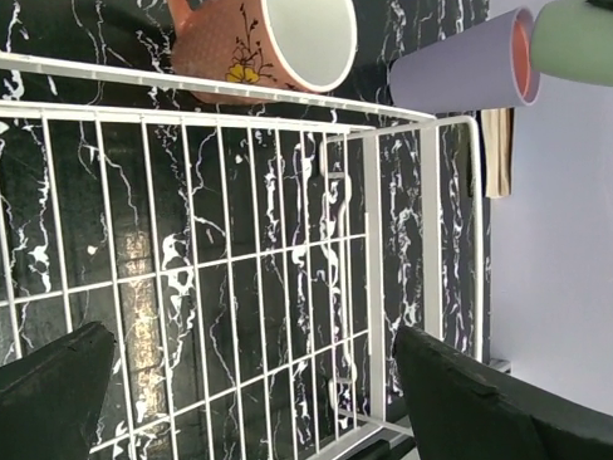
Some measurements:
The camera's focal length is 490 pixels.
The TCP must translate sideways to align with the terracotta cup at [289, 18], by 0.017 m right.
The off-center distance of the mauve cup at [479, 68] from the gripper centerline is 0.197 m right.
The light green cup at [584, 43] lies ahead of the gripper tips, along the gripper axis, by 0.285 m.
